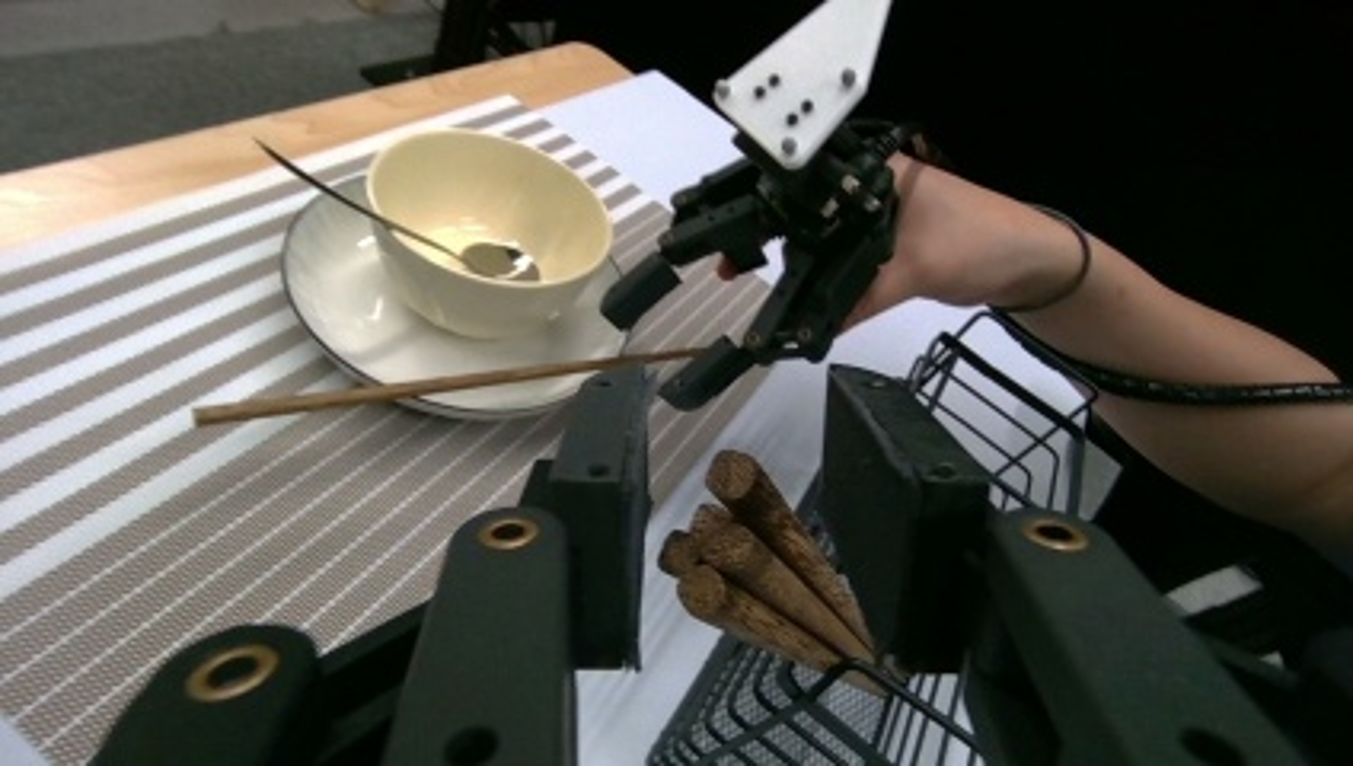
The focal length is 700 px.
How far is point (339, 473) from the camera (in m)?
0.304
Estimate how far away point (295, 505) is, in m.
0.288
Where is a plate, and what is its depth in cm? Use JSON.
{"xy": [387, 346], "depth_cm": 34.6}
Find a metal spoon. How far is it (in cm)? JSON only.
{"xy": [499, 253], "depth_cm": 38.3}
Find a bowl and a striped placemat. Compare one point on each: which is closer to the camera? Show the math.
Bowl: at (467, 186), depth ≈ 38.5 cm
Striped placemat: at (186, 531), depth ≈ 26.6 cm
Compare the depths: 26.6 < 38.5
Closer: striped placemat
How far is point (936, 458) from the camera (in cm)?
7.9
